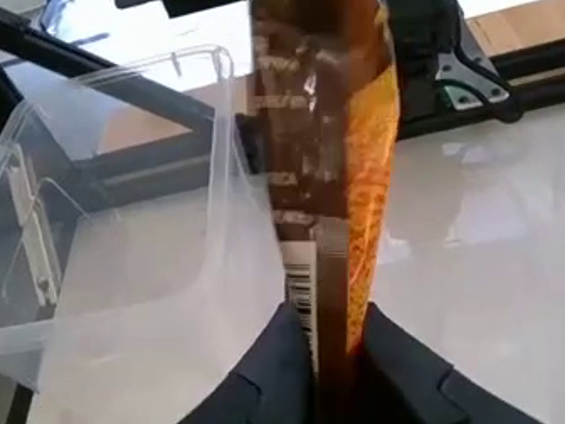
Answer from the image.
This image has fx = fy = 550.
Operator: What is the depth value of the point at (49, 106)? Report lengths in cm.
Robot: About 47.9 cm.
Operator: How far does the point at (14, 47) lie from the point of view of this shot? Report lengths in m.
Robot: About 0.446 m.
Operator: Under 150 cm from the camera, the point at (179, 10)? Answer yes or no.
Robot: Yes.
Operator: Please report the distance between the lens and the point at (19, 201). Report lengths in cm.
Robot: About 43.9 cm.
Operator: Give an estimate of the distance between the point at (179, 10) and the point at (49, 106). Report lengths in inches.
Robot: About 15.0 in.
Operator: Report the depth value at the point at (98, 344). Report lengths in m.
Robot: About 0.298 m.
